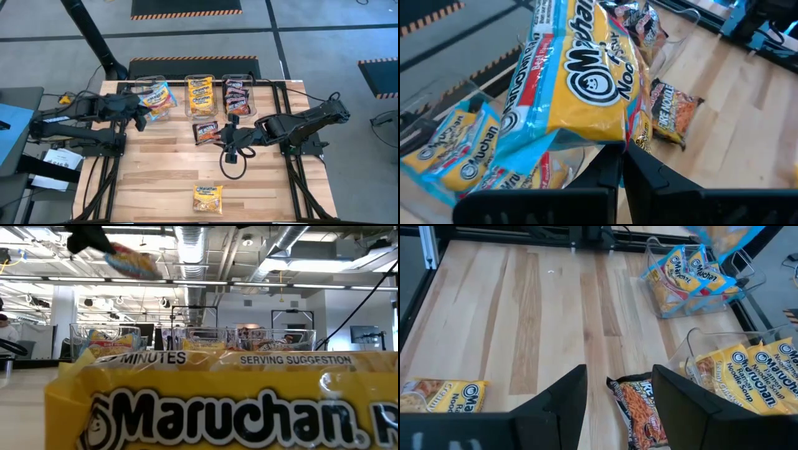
Still short of the black-red packet at (639, 406) after the jaws advance 40 cm straight ahead? Write 1 for yes and 0 for no. Answer: 0
I need to center on the black-red packet at (639, 406). Shift left or right? Answer: right
In the camera on the hand, the black-red packet at (639, 406) is how much up or down from the gripper center line in centimetres? Answer: down 15.6
